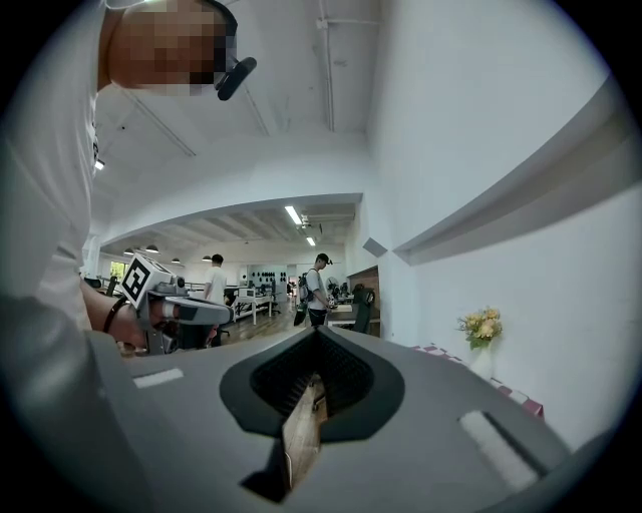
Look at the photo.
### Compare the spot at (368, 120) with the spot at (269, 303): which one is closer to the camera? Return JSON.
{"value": "spot at (368, 120)"}

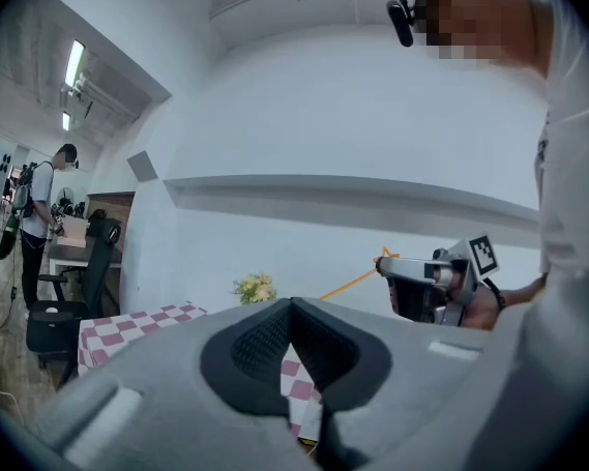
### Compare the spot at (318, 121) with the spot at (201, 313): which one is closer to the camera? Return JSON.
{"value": "spot at (318, 121)"}

